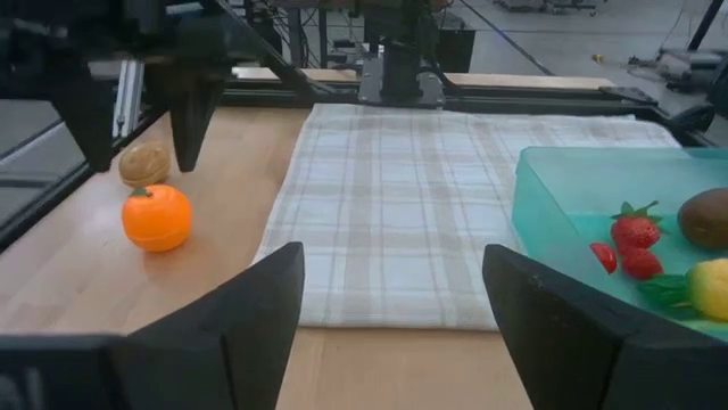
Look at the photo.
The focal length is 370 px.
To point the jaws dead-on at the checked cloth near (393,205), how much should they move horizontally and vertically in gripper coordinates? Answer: 1 in right, then 3 in down
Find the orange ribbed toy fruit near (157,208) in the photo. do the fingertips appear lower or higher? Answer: lower
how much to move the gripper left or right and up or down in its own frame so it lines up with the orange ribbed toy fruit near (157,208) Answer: 7 in left, then 2 in down
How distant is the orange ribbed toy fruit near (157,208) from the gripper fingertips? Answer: 10 in
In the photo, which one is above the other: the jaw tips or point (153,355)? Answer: the jaw tips
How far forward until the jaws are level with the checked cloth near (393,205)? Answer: 10 in
